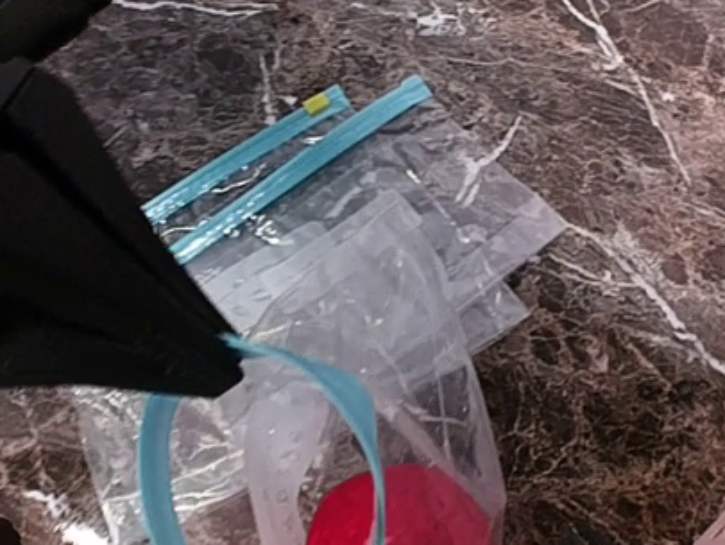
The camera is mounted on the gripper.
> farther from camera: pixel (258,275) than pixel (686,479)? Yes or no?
yes
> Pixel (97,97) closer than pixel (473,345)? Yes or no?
no
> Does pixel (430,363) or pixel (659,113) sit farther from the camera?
pixel (659,113)
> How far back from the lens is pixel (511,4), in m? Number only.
0.385
